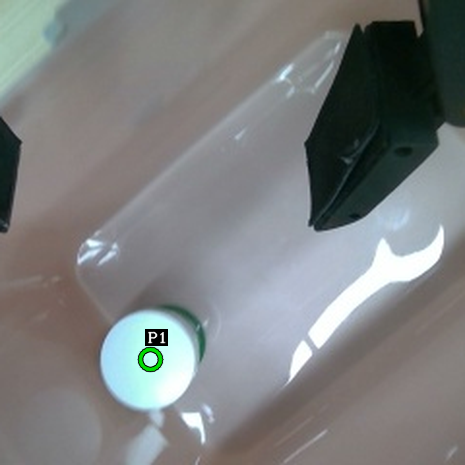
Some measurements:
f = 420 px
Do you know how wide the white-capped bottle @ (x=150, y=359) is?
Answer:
1.7 inches
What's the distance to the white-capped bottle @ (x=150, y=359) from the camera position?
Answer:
6.9 inches
